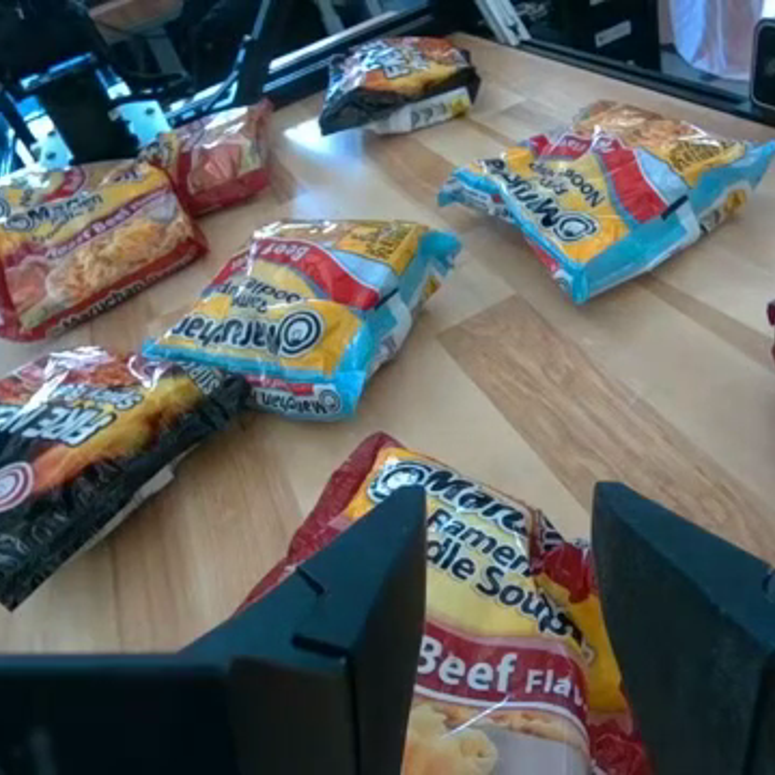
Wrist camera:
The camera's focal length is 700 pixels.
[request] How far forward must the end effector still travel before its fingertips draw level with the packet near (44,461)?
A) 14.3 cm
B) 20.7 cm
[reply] A) 14.3 cm
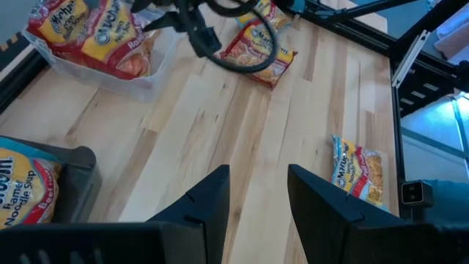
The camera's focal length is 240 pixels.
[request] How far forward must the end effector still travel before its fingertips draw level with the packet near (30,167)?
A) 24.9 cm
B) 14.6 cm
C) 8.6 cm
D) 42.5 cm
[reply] B) 14.6 cm
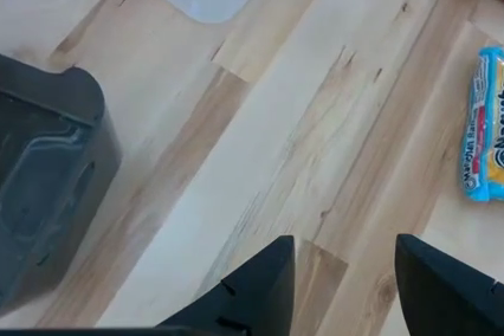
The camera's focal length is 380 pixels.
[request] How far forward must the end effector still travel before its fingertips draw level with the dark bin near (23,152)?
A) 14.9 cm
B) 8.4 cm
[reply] A) 14.9 cm
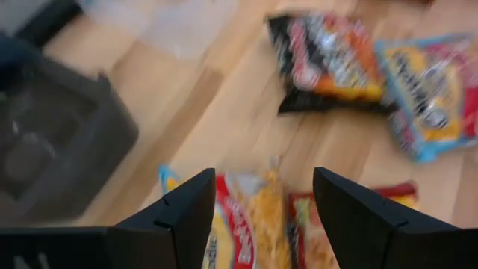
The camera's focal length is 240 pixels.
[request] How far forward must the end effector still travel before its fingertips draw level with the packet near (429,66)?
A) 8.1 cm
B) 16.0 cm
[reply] B) 16.0 cm
